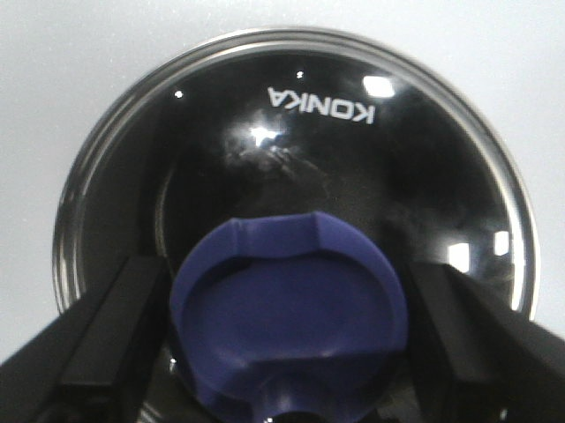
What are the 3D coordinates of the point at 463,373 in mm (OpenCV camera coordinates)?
(31, 32, 76)

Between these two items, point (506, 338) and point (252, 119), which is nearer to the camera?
point (506, 338)

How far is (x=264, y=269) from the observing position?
9.8 cm

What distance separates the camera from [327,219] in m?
0.096

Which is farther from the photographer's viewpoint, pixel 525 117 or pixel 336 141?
pixel 525 117

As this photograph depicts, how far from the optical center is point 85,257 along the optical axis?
0.528ft

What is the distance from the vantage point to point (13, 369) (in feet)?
0.235

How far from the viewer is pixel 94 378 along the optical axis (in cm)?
7.2

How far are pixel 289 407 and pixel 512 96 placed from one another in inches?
8.18

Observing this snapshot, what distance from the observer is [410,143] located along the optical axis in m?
0.146

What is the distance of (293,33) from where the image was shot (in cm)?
14.8

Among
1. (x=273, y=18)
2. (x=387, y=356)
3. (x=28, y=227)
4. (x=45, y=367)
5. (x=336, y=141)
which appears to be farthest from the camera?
(x=28, y=227)

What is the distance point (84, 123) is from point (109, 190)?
10.5 cm

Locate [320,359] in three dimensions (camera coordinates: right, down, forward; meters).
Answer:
(0.008, 0.038, 0.098)

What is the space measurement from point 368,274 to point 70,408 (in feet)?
0.204

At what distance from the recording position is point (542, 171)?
0.236 m

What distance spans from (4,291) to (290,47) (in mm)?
226

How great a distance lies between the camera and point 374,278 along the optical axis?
97 millimetres

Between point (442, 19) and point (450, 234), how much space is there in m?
0.137

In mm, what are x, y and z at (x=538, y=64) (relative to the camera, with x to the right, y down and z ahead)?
(135, -67, 230)

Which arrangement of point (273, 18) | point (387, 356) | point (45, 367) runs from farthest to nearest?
point (273, 18) → point (387, 356) → point (45, 367)

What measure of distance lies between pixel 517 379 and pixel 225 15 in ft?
0.703

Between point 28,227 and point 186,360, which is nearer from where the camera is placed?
point 186,360
